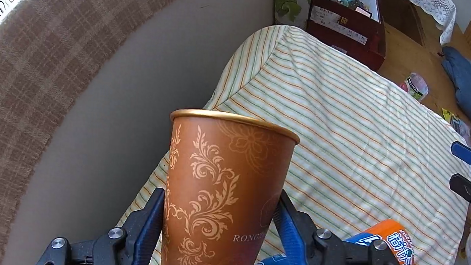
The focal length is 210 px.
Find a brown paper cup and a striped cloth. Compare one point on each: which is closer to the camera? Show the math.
Brown paper cup: pixel (223, 196), depth ≈ 7.9 cm
Striped cloth: pixel (333, 137), depth ≈ 18.7 cm
Comparison: 7.9 < 18.7
Closer: brown paper cup
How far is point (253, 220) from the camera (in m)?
0.083
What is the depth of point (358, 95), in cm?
20.0
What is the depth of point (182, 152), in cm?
8.7
